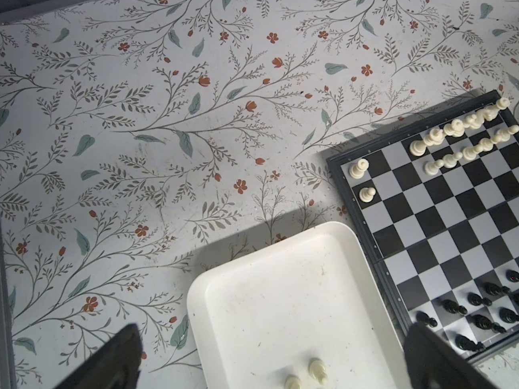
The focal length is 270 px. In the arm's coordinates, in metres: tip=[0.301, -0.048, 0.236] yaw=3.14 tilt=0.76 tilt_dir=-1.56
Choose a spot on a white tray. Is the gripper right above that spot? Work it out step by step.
White tray: at (289, 305)
Where the gripper would land: (272, 292)
Gap right in the image ≈ 0.019 m
Gap up in the image ≈ -0.013 m
Image right, in the arm's axes = (cos(yaw), sin(yaw)) = (cos(3.14), sin(3.14)) = (-1.000, 0.002)
Image up, in the arm's axes = (-sin(yaw), cos(yaw)) = (-0.002, -1.000)
Move = gap right × image right + gap up × image up = 0.019 × (-1.000, 0.002) + (-0.013) × (-0.002, -1.000) = (-0.019, 0.013) m
New position = tip + move = (0.301, -0.048) + (-0.019, 0.013) = (0.282, -0.035) m
Length of the move = √((-0.019)² + 0.013²) = 0.023 m
Lined up (within 0.02 m)? 0.023 ≥ 0.02, so no
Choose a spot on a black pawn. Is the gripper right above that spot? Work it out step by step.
Black pawn: at (476, 300)
Where the gripper would land: (272, 292)
Gap right in the image ≈ 0.219 m
Gap up in the image ≈ -0.009 m
Image right, in the arm's axes = (cos(yaw), sin(yaw)) = (cos(3.14), sin(3.14)) = (-1.000, 0.002)
Image up, in the arm's axes = (-sin(yaw), cos(yaw)) = (-0.002, -1.000)
Move = gap right × image right + gap up × image up = 0.219 × (-1.000, 0.002) + (-0.009) × (-0.002, -1.000) = (-0.219, 0.009) m
New position = tip + move = (0.301, -0.048) + (-0.219, 0.009) = (0.082, -0.039) m
Length of the move = √((-0.219)² + 0.009²) = 0.219 m
Lined up (within 0.02 m)? 0.219 ≥ 0.02, so no
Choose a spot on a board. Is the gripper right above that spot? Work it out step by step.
Board: at (457, 227)
Where the gripper would land: (272, 292)
Gap right in the image ≈ 0.213 m
Gap up in the image ≈ 0.065 m
Image right, in the arm's axes = (cos(yaw), sin(yaw)) = (cos(3.14), sin(3.14)) = (-1.000, 0.002)
Image up, in the arm's axes = (-sin(yaw), cos(yaw)) = (-0.002, -1.000)
Move = gap right × image right + gap up × image up = 0.213 × (-1.000, 0.002) + 0.065 × (-0.002, -1.000) = (-0.213, -0.065) m
New position = tip + move = (0.301, -0.048) + (-0.213, -0.065) = (0.088, -0.113) m
Length of the move = √((-0.213)² + (-0.065)²) = 0.223 m
Lined up (within 0.02 m)? 0.223 ≥ 0.02, so no
